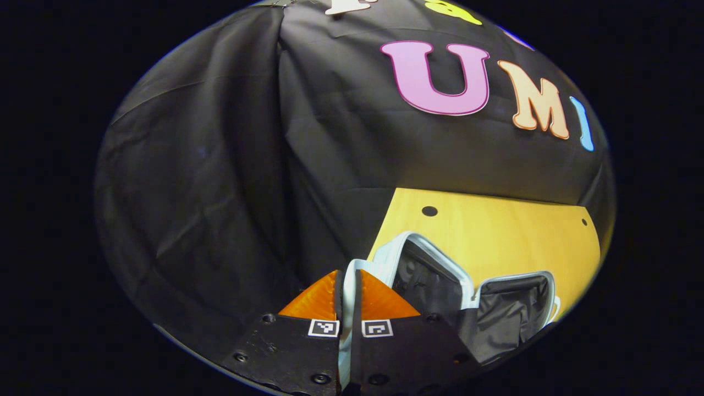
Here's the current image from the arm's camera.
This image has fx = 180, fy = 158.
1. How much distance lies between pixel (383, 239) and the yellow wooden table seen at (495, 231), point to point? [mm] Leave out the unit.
360
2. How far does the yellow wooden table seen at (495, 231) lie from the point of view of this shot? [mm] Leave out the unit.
403
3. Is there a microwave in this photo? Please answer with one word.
No
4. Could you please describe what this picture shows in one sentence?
A fisheye view shows a gripper with orange fingertips holding the pale blue edge of an open item with a dark lining, beside a light wooden surface and a black cloth backdrop decorated with colourful letters.
